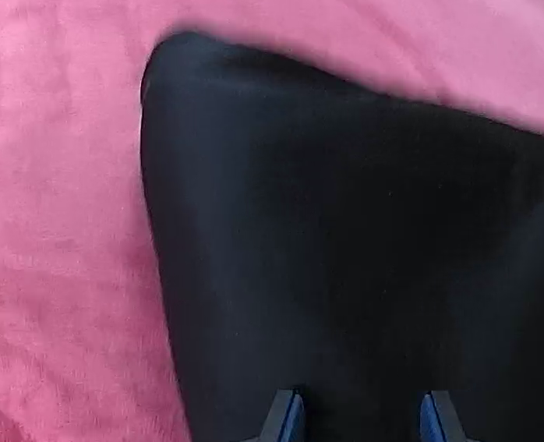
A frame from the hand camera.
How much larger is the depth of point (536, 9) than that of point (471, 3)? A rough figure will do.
The range offset of point (536, 9) beyond point (471, 3) is 20 centimeters.

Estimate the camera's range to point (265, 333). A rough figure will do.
The camera depth at point (265, 333) is 13 centimeters.

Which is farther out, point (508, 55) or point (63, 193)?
Of the pair point (508, 55) and point (63, 193), the one farther out is point (508, 55).

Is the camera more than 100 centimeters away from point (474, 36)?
No

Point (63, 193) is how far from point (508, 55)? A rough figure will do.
Straight-line distance, point (508, 55) to point (63, 193): 55 centimeters.

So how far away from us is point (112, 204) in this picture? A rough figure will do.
The camera sees point (112, 204) at a depth of 21 centimeters.

